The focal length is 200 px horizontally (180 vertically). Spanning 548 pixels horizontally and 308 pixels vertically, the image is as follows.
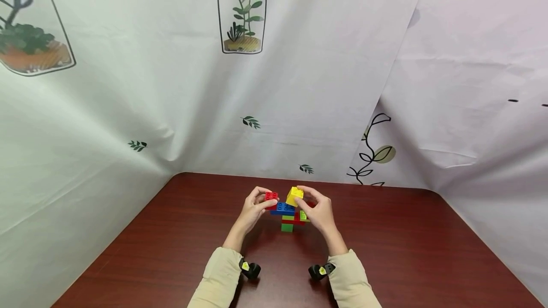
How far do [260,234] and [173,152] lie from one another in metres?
0.421

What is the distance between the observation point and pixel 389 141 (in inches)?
25.66

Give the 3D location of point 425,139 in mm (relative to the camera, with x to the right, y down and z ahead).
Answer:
(423, -49, 565)

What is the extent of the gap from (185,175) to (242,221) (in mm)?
473

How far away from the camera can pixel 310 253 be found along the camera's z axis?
1.646 feet

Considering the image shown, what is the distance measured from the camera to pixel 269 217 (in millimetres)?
593

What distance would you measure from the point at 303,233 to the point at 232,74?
0.524 m

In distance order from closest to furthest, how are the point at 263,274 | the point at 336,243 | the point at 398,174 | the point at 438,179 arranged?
the point at 336,243
the point at 263,274
the point at 438,179
the point at 398,174

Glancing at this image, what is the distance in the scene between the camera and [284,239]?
536mm

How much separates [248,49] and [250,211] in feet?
1.459

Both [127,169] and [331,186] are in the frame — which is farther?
[331,186]

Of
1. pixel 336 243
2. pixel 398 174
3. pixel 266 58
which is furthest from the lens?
pixel 398 174

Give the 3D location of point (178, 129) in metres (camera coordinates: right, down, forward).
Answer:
(-0.322, -0.089, 0.637)

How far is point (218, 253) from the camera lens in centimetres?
39.8

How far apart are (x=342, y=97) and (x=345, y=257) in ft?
1.434

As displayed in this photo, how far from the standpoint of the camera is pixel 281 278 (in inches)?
17.58

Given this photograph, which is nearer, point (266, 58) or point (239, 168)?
point (266, 58)

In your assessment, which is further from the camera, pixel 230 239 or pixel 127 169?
pixel 127 169

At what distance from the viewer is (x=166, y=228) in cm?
54.5

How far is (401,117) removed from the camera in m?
0.558

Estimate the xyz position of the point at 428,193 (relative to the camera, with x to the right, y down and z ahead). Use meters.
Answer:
(0.549, 0.159, 0.717)

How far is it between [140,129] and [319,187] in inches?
24.37

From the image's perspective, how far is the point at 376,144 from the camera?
65.1 centimetres
